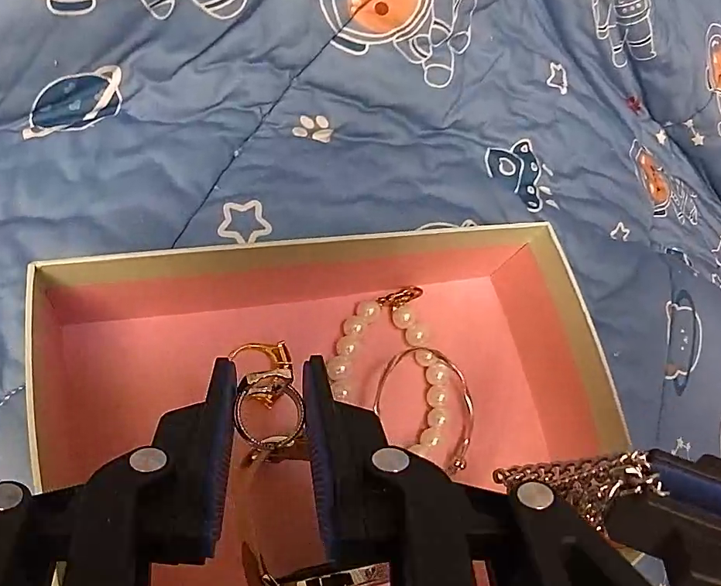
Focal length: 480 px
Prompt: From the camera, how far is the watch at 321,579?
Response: Close to 118 mm.

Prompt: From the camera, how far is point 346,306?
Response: Close to 195 mm.

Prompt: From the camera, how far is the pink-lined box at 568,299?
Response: Close to 189 mm.

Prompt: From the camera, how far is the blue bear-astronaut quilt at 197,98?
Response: Close to 205 mm.

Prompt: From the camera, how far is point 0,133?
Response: Close to 160 mm.

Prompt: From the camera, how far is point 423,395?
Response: Close to 192 mm.

